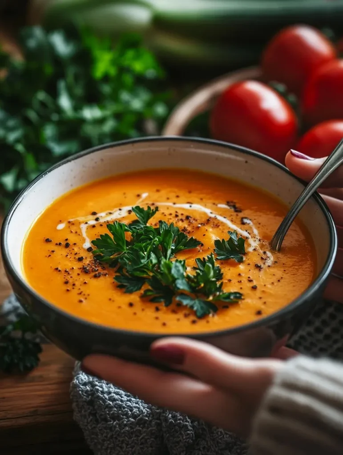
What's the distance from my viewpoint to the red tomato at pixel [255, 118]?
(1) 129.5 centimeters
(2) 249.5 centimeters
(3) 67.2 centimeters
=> (3) 67.2 centimeters
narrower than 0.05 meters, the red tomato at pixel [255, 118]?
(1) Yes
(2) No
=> (2) No
